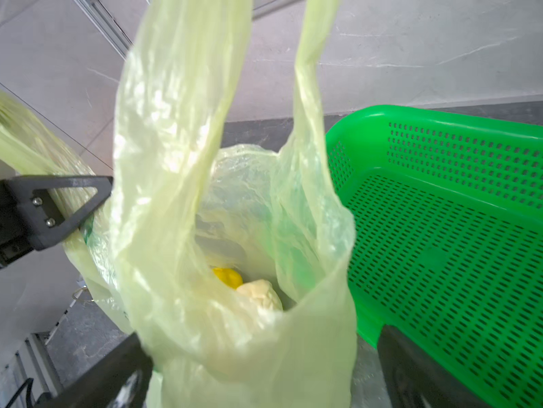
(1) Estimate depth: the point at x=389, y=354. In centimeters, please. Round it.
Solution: 9 cm
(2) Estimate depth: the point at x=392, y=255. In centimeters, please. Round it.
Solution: 32 cm
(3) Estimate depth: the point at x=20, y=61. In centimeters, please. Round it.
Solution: 51 cm
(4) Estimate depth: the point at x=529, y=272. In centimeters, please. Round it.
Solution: 25 cm
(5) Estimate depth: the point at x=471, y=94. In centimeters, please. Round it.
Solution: 39 cm
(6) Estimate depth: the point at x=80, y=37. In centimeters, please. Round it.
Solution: 59 cm
